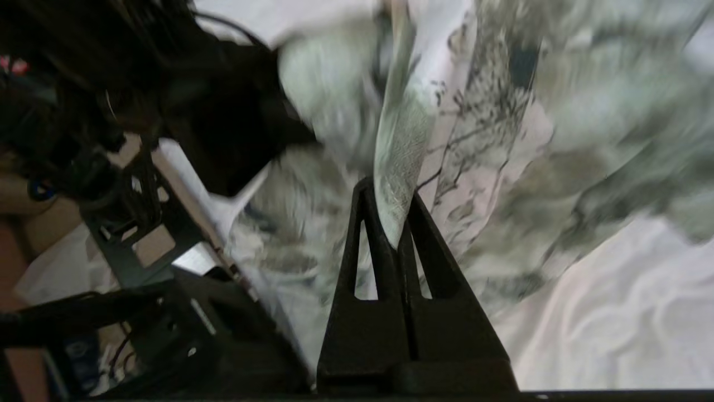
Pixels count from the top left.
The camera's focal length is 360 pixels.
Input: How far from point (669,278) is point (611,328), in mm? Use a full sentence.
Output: The 3D distance between point (611,328) and point (669,278) comes to 84 mm.
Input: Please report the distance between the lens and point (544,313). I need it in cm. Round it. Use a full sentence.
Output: Point (544,313) lies at roughly 44 cm from the camera.
